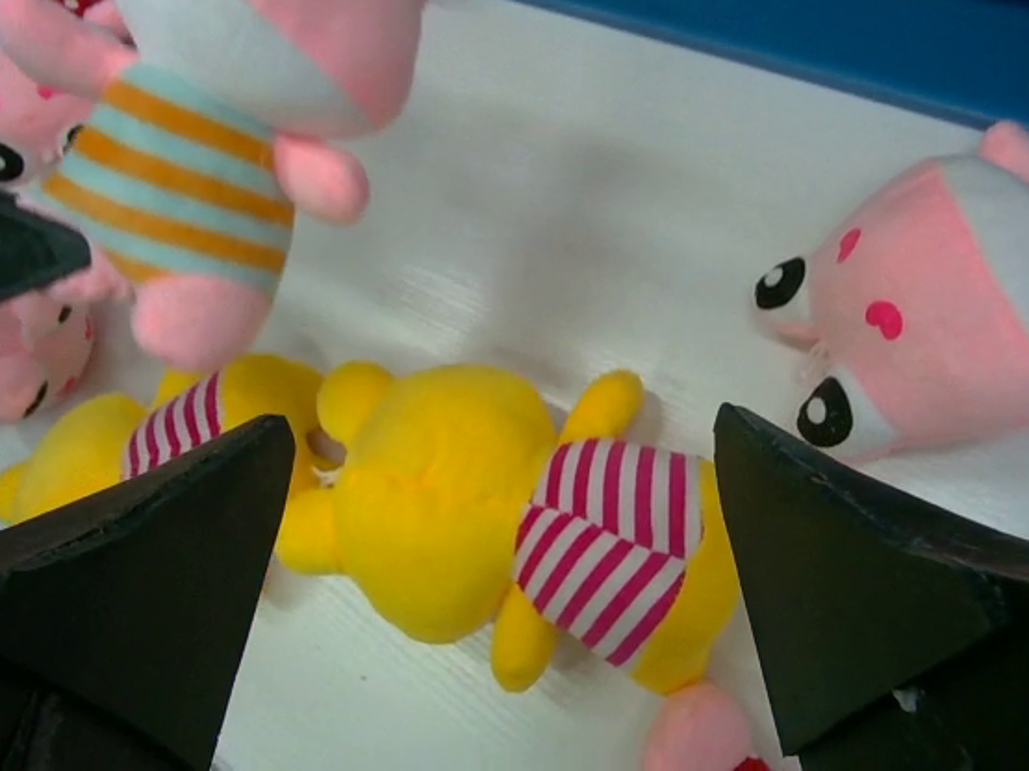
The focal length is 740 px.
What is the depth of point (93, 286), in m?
0.26
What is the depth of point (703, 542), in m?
0.26
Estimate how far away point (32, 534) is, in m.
0.09
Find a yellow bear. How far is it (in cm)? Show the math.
Pixel: (468, 512)
Edges: (502, 686), (514, 375)
Span in the image = √((514 - 502)² + (686 - 375)²) = 311 px
Physical span ≈ 12.9 cm
Distance = focal length · physical span / span in the image = 740 · 12.9 / 311 = 30.7 cm
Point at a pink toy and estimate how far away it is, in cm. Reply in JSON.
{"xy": [953, 308], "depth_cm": 24.7}
